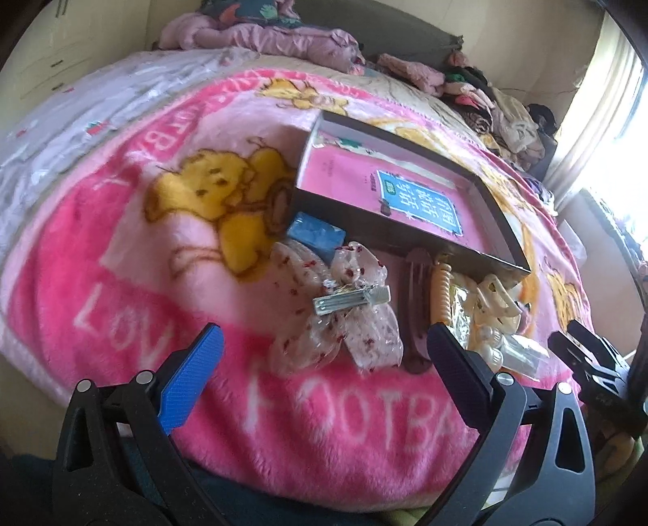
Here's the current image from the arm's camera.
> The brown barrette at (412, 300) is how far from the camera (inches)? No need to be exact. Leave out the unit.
8
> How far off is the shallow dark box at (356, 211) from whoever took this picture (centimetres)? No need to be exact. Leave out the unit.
20
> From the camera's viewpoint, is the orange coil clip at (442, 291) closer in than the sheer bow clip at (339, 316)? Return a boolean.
False
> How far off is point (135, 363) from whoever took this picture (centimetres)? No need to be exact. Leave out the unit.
12
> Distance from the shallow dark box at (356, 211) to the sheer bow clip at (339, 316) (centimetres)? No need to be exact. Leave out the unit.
9
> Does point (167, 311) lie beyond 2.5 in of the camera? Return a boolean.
True
